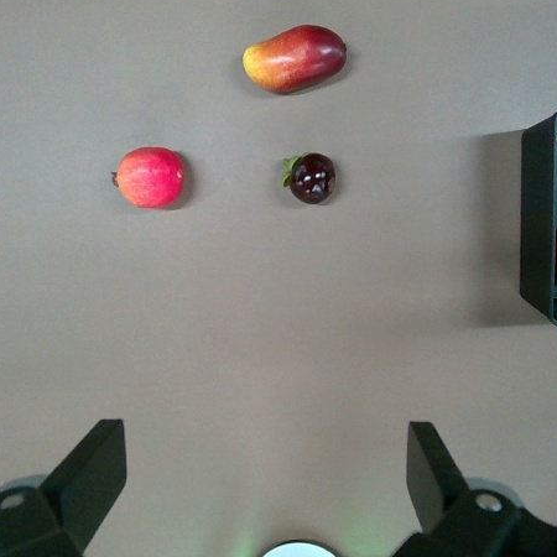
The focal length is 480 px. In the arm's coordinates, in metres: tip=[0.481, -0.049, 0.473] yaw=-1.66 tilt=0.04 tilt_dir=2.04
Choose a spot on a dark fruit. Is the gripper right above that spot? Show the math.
Dark fruit: pixel (310, 176)
Where the gripper would land: (300, 273)
Gap right in the image ≈ 0.015 m
Gap up in the image ≈ 0.123 m
Image right, in the arm's axes = (cos(yaw), sin(yaw)) = (cos(-1.66), sin(-1.66)) = (-0.089, -0.996)
Image up, in the arm's axes = (-sin(yaw), cos(yaw)) = (0.996, -0.089)
Move = gap right · image right + gap up · image up = 0.015 · (-0.089, -0.996) + 0.123 · (0.996, -0.089) = (0.121, -0.026) m
Goal = tip + move = (0.481, -0.049) + (0.121, -0.026) = (0.602, -0.075) m
Length of the move = √(0.121² + (-0.026)²) = 0.124 m
Lined up (within 0.02 m)? 0.124 ≥ 0.02, so no
